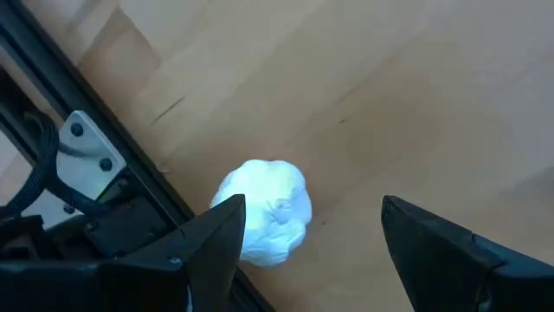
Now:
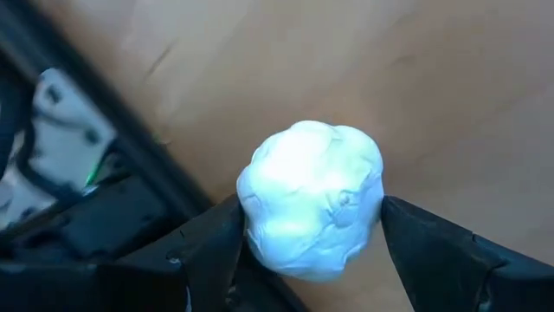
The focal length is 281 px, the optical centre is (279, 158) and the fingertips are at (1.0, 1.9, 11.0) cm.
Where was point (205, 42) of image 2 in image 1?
[208, 100]
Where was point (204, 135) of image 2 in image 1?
[199, 167]
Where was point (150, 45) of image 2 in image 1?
[162, 97]
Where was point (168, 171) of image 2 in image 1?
[166, 192]
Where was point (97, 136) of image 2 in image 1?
[109, 164]
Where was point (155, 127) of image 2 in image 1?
[156, 160]
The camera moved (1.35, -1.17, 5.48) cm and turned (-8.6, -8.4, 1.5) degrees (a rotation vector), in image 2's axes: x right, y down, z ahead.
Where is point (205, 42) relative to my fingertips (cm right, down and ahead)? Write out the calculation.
Match in image 1: (208, 100)
Lens distortion: small
Corrected for the turn = (208, 100) rotated by (8.6, 8.4, -1.5) degrees = (246, 58)
Parallax in x = 246 - 205 = 41 px
Pixels from centre = 246 - 279 = -33 px
Depth = (focal length × move right - pixels from centre × move ahead) / parallax = (281 × 1.35 - (-33) × 5.48) / 41 = (379.35 - (-180.84)) / 41 = 560.19 / 41 = 13.7 cm
Right of the camera = (x - centre x) × depth / focal length = (205 - 279) × 13.7 / 281 = -3.6 cm
Down from the camera = (y - centre y) × depth / focal length = (42 - 158) × 13.7 / 281 = -5.7 cm
Offset = (right, down, depth) - fingertips = (-3.6, -5.7, 13.7) - (1.0, 1.9, 11.0) = (-4.6, -7.6, 2.7) cm
Would closing now pinch that exact spot? no
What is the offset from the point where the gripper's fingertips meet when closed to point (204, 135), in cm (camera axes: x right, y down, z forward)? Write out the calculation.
Match in image 1: (199, 167)
Lens distortion: small
Corrected for the turn = (199, 167) rotated by (8.6, 8.4, -1.5) degrees = (241, 126)
Parallax in x = 241 - 204 = 37 px
Pixels from centre = 241 - 279 = -38 px
Depth = (focal length × move right - pixels from centre × move ahead) / parallax = (281 × 1.35 - (-38) × 5.48) / 37 = (379.35 - (-208.24)) / 37 = 587.59 / 37 = 15.9 cm
Right of the camera = (x - centre x) × depth / focal length = (204 - 279) × 15.9 / 281 = -4.2 cm
Down from the camera = (y - centre y) × depth / focal length = (135 - 158) × 15.9 / 281 = -1.3 cm
Offset = (right, down, depth) - fingertips = (-4.2, -1.3, 15.9) - (1.0, 1.9, 11.0) = (-5.2, -3.2, 4.9) cm
Would closing now pinch that exact spot? no
